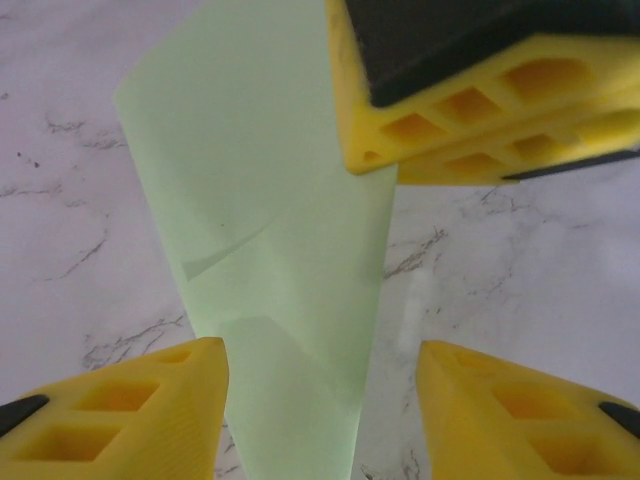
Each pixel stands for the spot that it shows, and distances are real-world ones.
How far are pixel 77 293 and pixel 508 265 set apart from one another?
0.15 metres

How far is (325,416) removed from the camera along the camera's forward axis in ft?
0.36

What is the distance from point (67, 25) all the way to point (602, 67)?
0.743 feet

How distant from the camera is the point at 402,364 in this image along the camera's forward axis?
0.391ft

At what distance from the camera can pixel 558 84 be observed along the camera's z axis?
5.6cm

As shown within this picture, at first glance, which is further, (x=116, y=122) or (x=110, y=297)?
(x=116, y=122)

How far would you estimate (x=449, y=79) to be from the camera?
0.06 m

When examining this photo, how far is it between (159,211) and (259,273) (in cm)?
4.8

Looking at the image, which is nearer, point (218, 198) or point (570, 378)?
point (570, 378)

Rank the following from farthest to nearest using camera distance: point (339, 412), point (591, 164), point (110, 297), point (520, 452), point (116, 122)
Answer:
point (116, 122) > point (110, 297) > point (339, 412) > point (591, 164) > point (520, 452)

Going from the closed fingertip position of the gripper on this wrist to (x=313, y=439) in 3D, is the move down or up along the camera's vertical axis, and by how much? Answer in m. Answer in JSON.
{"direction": "down", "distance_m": 0.026}

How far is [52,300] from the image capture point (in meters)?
0.13

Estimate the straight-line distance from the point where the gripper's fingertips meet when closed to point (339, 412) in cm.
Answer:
2.3

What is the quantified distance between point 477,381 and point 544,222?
0.296ft

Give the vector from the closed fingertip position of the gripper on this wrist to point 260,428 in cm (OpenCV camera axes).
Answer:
(-1.8, 2.5, 1.7)

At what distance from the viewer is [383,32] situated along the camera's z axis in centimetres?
5.8

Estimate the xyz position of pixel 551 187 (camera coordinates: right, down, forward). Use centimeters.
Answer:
(8.6, -1.9, 14.4)

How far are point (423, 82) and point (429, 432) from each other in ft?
0.24

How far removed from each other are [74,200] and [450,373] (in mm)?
144

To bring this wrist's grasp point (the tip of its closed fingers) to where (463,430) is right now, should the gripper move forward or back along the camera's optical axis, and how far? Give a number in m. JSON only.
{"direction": "back", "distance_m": 0.029}

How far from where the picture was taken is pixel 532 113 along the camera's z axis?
62 millimetres

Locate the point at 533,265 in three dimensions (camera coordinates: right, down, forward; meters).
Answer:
(0.072, 0.009, 0.131)

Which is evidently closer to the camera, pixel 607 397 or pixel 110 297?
pixel 607 397

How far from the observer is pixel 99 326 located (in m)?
0.13

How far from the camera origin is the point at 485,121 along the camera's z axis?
0.07 meters

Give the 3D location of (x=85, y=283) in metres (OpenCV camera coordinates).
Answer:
(-0.080, 0.015, 0.133)

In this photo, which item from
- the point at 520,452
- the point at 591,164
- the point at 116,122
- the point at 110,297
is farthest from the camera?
the point at 116,122
